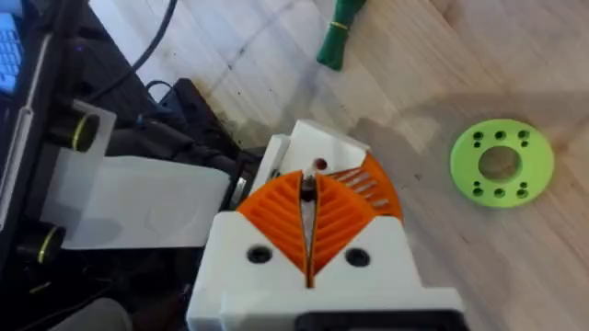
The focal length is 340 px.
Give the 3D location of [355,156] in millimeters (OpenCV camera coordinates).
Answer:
(38, -3, 222)

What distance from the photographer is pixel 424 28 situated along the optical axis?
1.163 ft

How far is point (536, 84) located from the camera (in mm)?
325

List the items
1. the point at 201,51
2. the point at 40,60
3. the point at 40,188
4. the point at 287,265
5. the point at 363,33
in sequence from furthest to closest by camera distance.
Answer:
the point at 201,51 → the point at 363,33 → the point at 40,188 → the point at 40,60 → the point at 287,265

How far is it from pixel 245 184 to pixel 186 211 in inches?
1.70

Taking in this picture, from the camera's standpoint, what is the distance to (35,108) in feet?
0.488

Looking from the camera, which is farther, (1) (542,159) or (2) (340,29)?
(2) (340,29)

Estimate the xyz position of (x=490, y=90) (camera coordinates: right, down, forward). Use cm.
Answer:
(19.5, -7.1, 34.0)

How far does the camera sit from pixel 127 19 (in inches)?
19.79

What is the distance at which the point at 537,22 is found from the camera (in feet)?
1.041

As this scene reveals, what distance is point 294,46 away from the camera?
1.352ft

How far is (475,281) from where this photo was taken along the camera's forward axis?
14.70 inches

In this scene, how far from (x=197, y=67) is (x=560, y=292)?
19.81 inches

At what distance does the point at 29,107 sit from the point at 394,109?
0.325 meters

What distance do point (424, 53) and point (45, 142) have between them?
340 mm

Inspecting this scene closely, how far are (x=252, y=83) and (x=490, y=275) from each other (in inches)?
14.16

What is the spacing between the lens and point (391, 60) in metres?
0.372

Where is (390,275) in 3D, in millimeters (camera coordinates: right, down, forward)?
(29, 36, 106)

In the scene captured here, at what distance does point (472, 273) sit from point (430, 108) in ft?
0.623

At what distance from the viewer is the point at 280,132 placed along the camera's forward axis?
43.6cm

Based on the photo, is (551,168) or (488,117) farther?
(488,117)

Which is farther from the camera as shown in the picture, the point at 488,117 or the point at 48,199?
the point at 488,117

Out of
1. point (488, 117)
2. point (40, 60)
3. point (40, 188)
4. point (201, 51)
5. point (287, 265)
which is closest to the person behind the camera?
point (287, 265)
